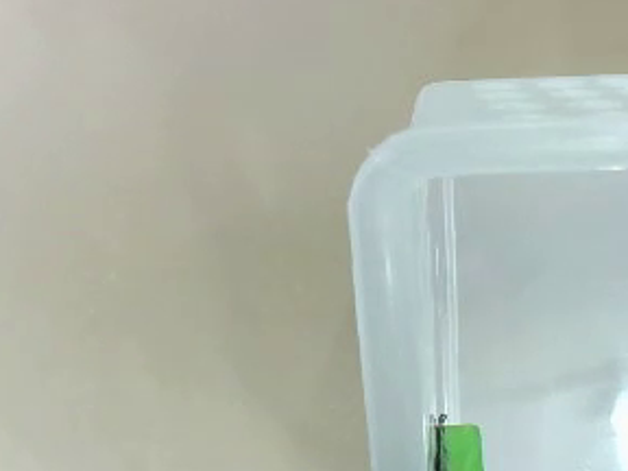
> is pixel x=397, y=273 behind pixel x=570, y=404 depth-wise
nope
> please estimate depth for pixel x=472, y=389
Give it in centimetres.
20.6 centimeters
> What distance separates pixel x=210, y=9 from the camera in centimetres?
19.1 centimeters
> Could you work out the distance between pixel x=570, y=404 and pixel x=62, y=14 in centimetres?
17.1 centimeters
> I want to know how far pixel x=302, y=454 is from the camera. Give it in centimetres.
23.9 centimeters
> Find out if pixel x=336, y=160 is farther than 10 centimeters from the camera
yep
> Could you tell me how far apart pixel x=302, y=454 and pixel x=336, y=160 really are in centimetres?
9.6 centimeters
